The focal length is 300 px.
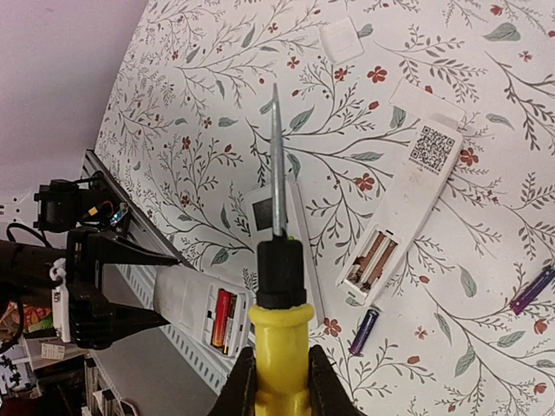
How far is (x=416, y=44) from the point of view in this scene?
0.209 m

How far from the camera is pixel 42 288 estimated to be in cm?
18.8

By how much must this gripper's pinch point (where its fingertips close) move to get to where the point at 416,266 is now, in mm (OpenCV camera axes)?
(106, -6, 118)

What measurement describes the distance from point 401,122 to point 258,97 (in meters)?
0.157

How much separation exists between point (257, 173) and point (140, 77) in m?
0.352

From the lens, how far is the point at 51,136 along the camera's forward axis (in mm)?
533

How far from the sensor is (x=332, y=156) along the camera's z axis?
10.06 inches

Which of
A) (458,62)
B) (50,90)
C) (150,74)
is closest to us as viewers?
(458,62)

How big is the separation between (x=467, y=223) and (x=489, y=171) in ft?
0.139

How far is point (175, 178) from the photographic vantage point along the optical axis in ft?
1.264

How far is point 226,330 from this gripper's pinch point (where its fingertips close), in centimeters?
11.9

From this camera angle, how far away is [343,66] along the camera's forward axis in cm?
24.9

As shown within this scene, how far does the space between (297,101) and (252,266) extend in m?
0.173

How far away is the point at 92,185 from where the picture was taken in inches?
21.33

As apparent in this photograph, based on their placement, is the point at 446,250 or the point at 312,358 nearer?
the point at 312,358

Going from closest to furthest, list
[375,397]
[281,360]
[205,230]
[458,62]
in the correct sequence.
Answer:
1. [281,360]
2. [458,62]
3. [375,397]
4. [205,230]

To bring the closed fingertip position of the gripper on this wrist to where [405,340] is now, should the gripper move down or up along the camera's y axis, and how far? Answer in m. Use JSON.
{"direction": "down", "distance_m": 0.057}

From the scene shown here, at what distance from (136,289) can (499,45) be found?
566 millimetres

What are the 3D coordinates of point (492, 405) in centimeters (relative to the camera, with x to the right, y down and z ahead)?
(17.6, 16.3, 16.0)

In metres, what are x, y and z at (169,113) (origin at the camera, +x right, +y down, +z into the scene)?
(-0.162, -0.138, 0.404)

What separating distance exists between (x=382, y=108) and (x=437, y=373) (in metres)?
0.227

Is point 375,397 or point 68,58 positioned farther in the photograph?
point 68,58

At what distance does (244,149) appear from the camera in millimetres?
314

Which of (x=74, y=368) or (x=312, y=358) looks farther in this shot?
(x=74, y=368)

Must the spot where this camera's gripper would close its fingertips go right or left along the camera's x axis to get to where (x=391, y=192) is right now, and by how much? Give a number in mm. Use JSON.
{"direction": "right", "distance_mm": 81}

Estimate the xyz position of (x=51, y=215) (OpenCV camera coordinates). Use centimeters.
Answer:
(-37.0, 1.4, 38.4)

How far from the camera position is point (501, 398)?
157 millimetres
